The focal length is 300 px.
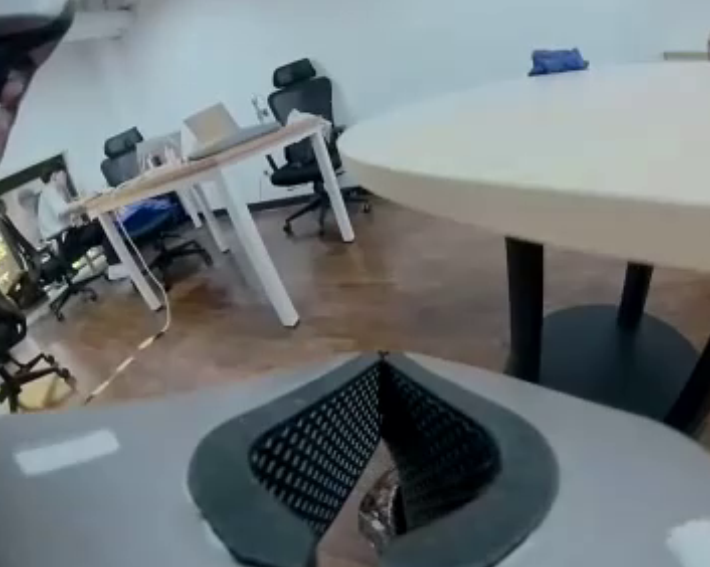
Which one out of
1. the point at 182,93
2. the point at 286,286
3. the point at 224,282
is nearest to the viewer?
the point at 286,286

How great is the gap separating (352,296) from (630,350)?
1.02m

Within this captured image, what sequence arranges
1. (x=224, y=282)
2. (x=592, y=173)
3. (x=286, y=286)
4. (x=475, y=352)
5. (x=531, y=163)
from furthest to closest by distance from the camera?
(x=224, y=282) → (x=286, y=286) → (x=475, y=352) → (x=531, y=163) → (x=592, y=173)

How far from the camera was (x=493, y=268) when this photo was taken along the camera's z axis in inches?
46.10

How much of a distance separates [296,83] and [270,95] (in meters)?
0.24

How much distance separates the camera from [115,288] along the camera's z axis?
2.31 meters

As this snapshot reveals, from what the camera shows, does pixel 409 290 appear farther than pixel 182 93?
No

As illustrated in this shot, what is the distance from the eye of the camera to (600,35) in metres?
1.04

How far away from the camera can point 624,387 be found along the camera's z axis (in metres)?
0.58

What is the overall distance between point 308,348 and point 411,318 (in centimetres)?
39.6

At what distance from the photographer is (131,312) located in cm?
185.8

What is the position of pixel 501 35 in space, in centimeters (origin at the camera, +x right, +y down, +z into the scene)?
(87.2, -146.1, 127.8)

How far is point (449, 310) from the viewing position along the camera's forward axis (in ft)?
3.54

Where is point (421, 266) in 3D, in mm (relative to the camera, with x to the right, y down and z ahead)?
(300, -73, 1352)

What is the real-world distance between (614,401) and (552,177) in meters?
0.78

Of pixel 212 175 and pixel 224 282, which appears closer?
pixel 212 175

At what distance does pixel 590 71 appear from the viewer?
45.5cm

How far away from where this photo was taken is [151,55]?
2.13m

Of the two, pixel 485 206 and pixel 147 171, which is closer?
pixel 485 206

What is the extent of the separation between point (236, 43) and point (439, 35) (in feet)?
5.23

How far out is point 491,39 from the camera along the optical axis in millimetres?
1318

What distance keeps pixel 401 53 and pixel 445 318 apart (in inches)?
66.06

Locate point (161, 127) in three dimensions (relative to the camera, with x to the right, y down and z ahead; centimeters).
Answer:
(-206.2, -149.8, 261.5)
